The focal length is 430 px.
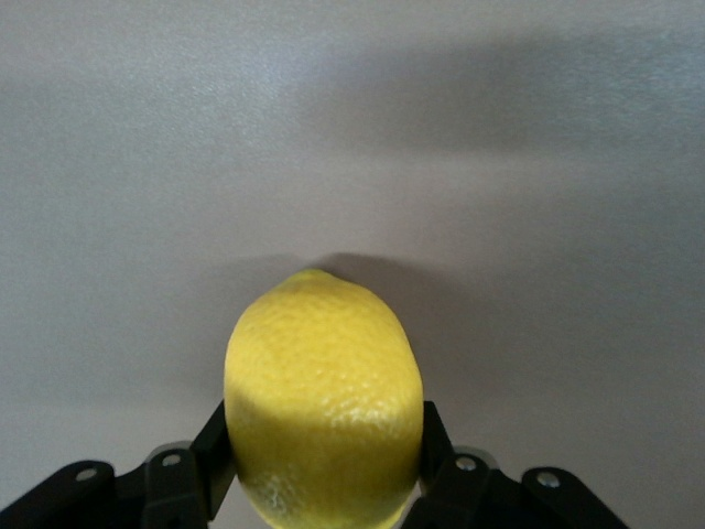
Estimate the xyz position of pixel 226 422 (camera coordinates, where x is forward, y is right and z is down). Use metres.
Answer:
(0.133, -0.040, 0.048)

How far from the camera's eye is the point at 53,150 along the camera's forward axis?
0.164 m

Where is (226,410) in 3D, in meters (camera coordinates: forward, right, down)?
(0.133, -0.041, 0.044)

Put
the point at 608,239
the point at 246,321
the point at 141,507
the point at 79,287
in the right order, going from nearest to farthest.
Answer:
the point at 141,507, the point at 246,321, the point at 608,239, the point at 79,287

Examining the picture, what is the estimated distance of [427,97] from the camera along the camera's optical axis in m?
0.146

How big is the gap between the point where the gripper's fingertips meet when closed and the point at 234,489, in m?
0.094

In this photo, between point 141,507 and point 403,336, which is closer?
point 141,507

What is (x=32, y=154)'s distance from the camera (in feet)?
0.544

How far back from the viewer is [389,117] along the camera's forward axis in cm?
15.0

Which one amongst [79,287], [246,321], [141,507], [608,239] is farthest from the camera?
[79,287]

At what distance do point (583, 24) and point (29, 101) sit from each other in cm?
19.7

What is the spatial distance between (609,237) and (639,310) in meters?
0.034

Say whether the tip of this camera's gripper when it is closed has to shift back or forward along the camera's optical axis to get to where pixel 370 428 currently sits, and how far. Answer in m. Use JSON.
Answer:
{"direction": "back", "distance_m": 0.046}

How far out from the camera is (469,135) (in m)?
0.150

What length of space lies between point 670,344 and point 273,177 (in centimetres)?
17.2

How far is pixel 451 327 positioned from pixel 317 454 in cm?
8.4

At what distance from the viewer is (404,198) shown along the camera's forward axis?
160mm

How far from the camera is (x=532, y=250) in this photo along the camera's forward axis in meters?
0.163

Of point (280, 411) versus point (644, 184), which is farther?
point (644, 184)

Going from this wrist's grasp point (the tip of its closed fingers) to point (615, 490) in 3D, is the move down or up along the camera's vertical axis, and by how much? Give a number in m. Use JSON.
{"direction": "down", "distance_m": 0.043}

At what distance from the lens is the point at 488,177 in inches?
6.08

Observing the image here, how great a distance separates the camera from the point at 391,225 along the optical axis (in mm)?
164

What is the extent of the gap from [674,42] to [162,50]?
169 millimetres

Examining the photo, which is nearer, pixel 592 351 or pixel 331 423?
pixel 331 423

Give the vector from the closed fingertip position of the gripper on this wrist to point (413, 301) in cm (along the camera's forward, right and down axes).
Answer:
(1.1, 3.4, -4.9)

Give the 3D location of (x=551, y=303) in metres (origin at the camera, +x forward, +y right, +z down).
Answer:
(0.170, 0.078, 0.014)
